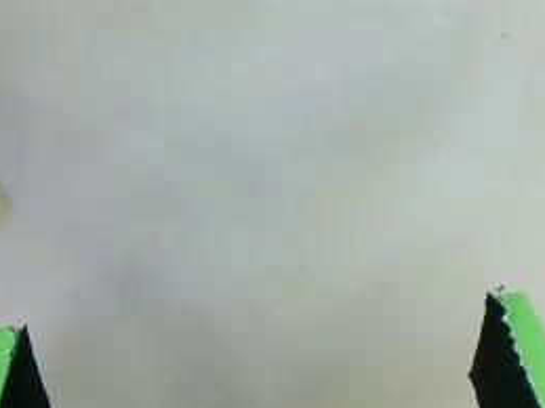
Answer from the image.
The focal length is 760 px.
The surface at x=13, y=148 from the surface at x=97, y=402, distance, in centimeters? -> About 9 centimeters.
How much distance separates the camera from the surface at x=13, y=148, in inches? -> It's about 10 inches away.
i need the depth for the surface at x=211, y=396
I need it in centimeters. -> It's 24 centimeters away.
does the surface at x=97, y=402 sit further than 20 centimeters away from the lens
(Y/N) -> Y
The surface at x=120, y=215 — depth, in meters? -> The surface at x=120, y=215 sits about 0.24 meters away.
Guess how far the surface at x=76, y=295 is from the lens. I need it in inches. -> Depth: 10 inches.
